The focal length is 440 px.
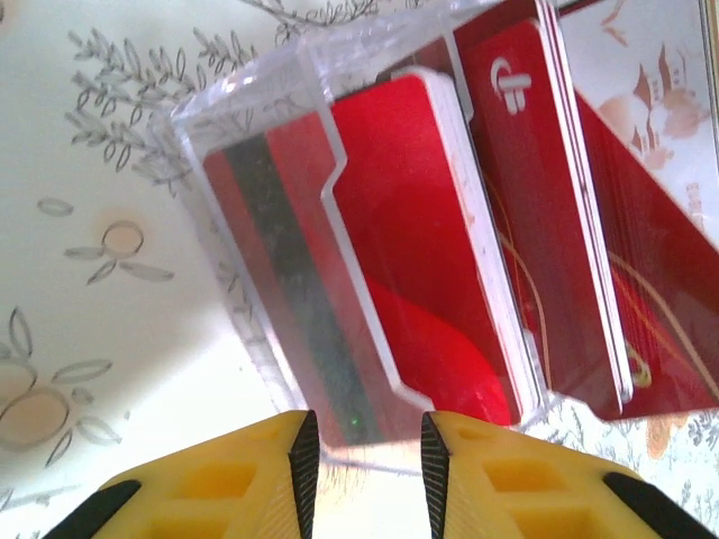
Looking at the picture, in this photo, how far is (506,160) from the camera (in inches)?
3.85

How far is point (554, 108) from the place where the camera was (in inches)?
3.53

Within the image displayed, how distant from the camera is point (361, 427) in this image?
11.8 centimetres

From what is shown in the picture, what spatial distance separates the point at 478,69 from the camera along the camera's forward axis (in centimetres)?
9.5

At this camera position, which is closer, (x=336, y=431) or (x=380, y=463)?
(x=336, y=431)

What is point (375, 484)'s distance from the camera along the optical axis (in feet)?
0.485

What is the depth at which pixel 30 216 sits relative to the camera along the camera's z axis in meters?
0.092

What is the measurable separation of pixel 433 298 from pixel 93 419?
8.2 cm

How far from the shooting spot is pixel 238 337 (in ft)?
0.389

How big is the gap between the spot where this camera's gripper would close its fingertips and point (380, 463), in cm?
6.3

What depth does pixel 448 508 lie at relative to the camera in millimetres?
70

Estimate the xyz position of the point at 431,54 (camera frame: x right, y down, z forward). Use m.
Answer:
(0.015, -0.048, 0.097)

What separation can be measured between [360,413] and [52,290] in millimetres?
78

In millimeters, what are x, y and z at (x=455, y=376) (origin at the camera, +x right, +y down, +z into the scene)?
(22, 25, 104)

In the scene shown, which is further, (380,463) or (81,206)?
(380,463)

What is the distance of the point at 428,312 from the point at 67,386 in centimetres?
8.2

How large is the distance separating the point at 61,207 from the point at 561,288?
0.372 ft

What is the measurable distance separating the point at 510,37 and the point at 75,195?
10.0cm

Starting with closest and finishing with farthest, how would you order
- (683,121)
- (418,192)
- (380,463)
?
(418,192)
(683,121)
(380,463)

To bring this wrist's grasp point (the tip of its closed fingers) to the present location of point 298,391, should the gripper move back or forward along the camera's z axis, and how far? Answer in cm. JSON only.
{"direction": "forward", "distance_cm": 3.5}

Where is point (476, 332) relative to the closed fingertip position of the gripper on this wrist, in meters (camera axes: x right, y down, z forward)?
(0.024, -0.020, 0.006)

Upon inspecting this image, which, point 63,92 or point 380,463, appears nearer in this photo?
point 63,92

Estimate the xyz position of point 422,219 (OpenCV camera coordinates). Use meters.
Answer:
(0.013, -0.011, 0.093)

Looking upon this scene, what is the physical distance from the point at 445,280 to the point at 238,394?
0.065m

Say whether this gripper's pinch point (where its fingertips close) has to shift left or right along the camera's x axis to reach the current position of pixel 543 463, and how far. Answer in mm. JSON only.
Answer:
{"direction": "right", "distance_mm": 26}

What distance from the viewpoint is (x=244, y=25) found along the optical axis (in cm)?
11.8

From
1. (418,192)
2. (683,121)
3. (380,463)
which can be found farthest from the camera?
(380,463)
